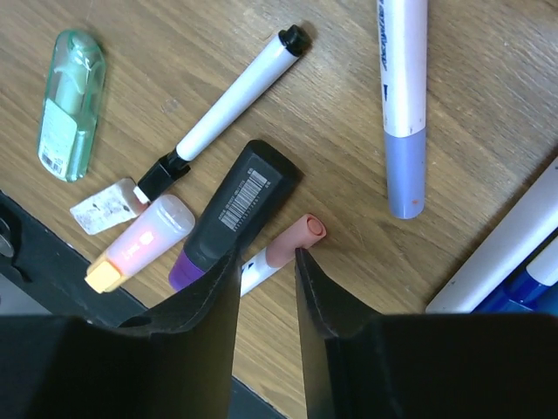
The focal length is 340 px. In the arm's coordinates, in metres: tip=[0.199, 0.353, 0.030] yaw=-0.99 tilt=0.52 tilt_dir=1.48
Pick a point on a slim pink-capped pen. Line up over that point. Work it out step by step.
Slim pink-capped pen: pixel (302, 234)
Spot straight below the gripper: (275, 246)
Gap right in the image ≈ 0.013 m
Gap up in the image ≈ 0.011 m
Image right, in the arm's axes = (cos(yaw), sin(yaw)) = (cos(-0.99), sin(-0.99)) = (0.549, -0.836)
Image up, in the arm's axes = (-sin(yaw), cos(yaw)) = (0.836, 0.549)
Move = gap right × image right + gap up × image up = 0.013 × (0.549, -0.836) + 0.011 × (0.836, 0.549) = (0.016, -0.005) m
New position = tip + move = (0.199, 0.353) + (0.016, -0.005) = (0.215, 0.348) m
Distance to move = √(0.016² + (-0.005)²) = 0.017 m
Lined up already (within 0.02 m)? 0.017 < 0.02, so yes
